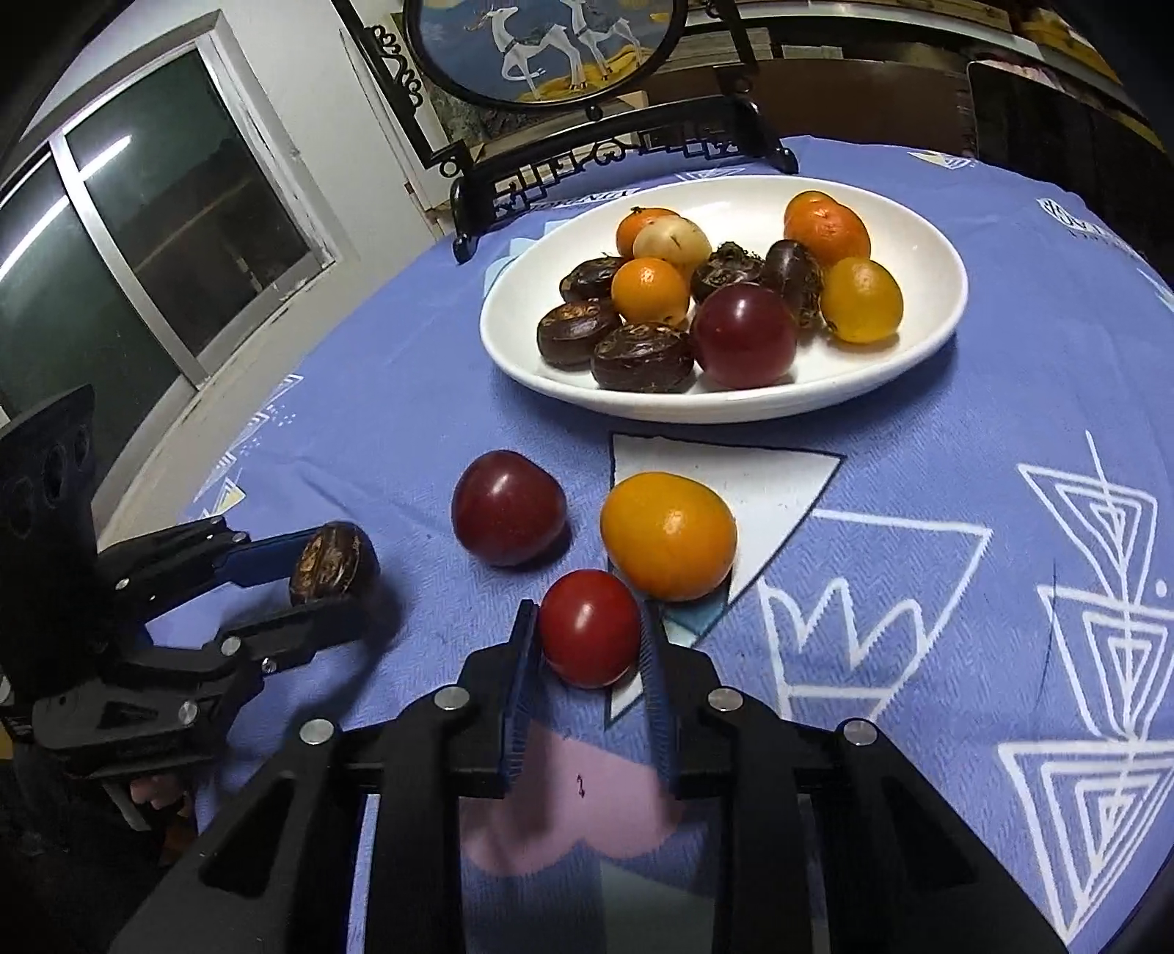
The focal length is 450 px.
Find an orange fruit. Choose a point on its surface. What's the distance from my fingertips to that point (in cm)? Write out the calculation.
Where the fingertips would meet: at (594, 624), depth ≈ 12.9 cm
Orange fruit: at (670, 534), depth ≈ 11.2 cm
Ahead = object depth − fingertip depth = 11.2 − 12.9 = -1.7 cm
Right of the fingertips ≈ 1.9 cm
Down from the fingertips ≈ -2.8 cm
Total distance = √(ahead² + right² + down²) = √((-1.7)² + 1.9² + (-2.8)²) = 3.8 cm
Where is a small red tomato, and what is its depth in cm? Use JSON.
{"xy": [588, 617], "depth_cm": 11.0}
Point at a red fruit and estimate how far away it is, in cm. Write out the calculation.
Pixel: (507, 505)
Edge pixels: (460, 479), (553, 543)
Size in pixels = √((553 − 460)² + (543 − 479)²) = 113 px
True size ≈ 3.7 cm
Depth = focal length × true size / size in pixels = 450 × 3.7 / 113 = 14.7 cm
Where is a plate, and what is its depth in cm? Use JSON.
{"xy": [739, 210], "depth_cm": 25.9}
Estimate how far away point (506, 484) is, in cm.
13.8
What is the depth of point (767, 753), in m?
0.063
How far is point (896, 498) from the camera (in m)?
0.125
